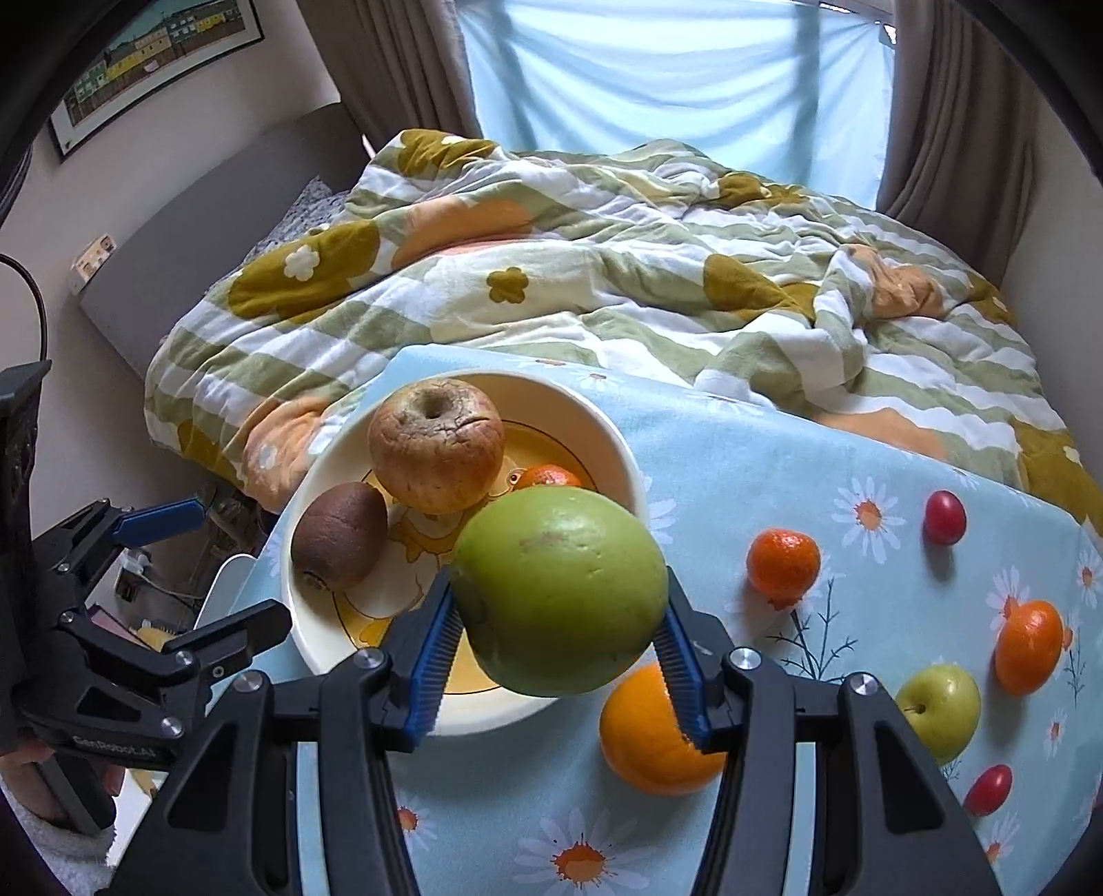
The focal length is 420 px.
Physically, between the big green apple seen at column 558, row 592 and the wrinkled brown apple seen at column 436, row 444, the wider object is the wrinkled brown apple.
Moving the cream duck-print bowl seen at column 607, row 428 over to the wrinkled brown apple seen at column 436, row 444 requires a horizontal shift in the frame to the left.
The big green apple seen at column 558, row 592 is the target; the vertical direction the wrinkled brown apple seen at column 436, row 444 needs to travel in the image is down.
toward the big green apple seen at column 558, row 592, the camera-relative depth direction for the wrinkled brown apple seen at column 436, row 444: closer
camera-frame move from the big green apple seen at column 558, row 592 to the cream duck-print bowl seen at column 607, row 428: 0.027 m right, 0.045 m up and 0.133 m forward
